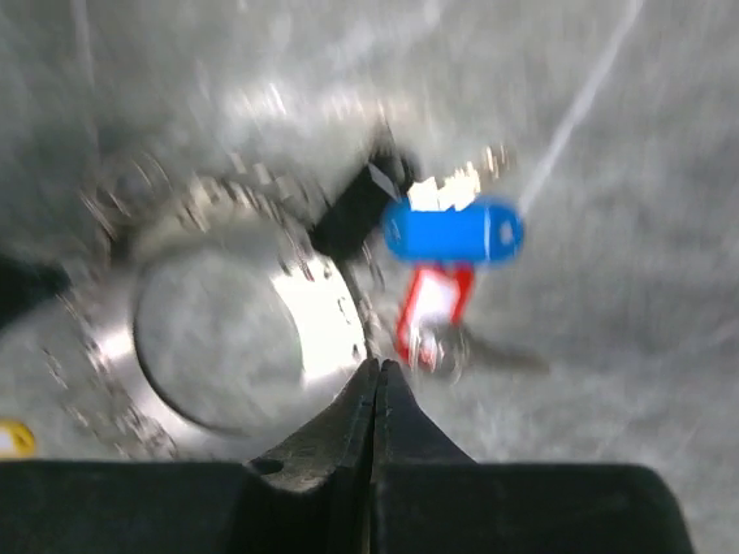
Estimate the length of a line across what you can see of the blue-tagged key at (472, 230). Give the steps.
Physical size ≈ 5.0 cm
Endpoints: (384, 234), (523, 229)
Apparent size = √((523 - 384)² + (234 - 229)²) = 139 px
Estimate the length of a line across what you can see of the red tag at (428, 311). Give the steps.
Physical size ≈ 2.2 cm
Endpoints: (403, 303), (459, 321)
Apparent size = √((459 - 403)² + (321 - 303)²) = 59 px
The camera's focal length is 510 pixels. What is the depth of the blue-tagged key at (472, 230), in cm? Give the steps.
Distance = focal length × physical size / apparent size = 510 × 5.0 / 139 = 18.3 cm
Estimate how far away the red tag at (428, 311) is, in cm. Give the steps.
Distance = focal length × physical size / apparent size = 510 × 2.2 / 59 = 19.0 cm
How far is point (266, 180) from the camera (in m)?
0.199
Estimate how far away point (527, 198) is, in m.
0.178
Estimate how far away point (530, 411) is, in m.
0.199
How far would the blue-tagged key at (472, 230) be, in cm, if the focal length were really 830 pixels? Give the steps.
Distance = focal length × physical size / apparent size = 830 × 5.0 / 139 = 29.9 cm
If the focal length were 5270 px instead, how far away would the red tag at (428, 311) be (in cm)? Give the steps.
Distance = focal length × physical size / apparent size = 5270 × 2.2 / 59 = 196.5 cm
